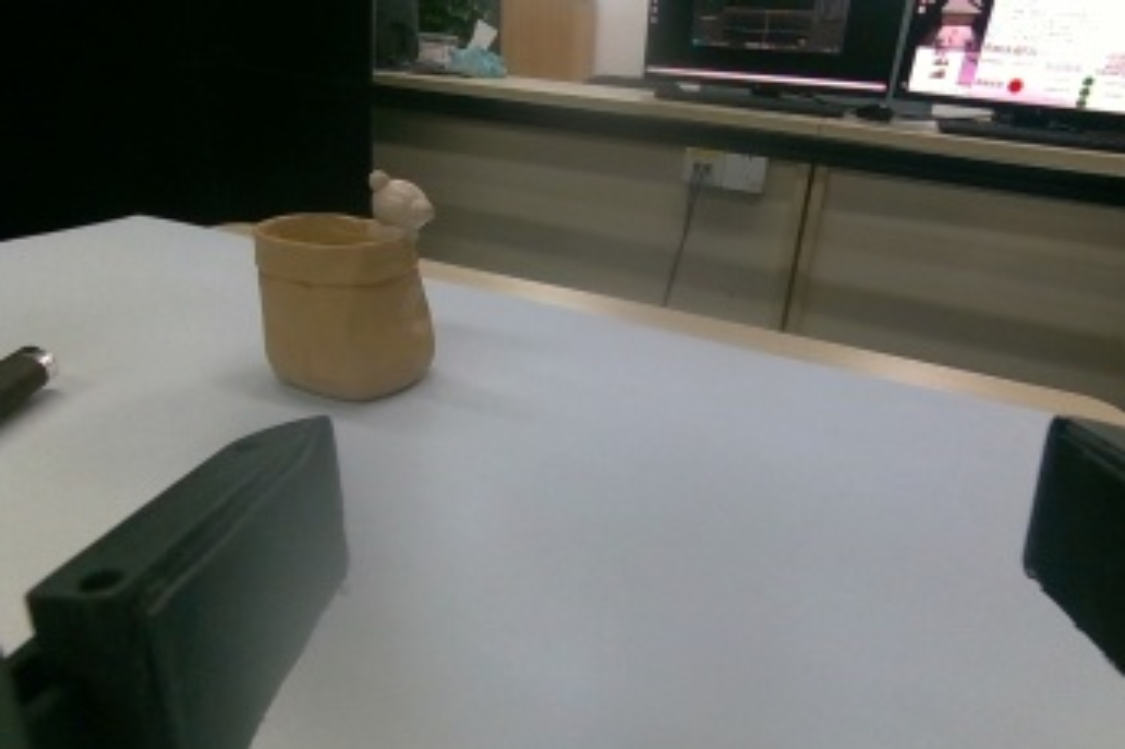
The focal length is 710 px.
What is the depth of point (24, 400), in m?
0.316
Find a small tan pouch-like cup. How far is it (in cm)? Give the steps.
Position in the image: (345, 302)
Endpoints: (262, 314), (424, 296)
Size in pixels = √((424 - 262)² + (314 - 296)²) = 163 px
True size ≈ 7.7 cm
Depth = focal length × true size / size in pixels = 710 × 7.7 / 163 = 33.5 cm
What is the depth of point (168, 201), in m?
1.104
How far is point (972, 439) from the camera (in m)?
0.366
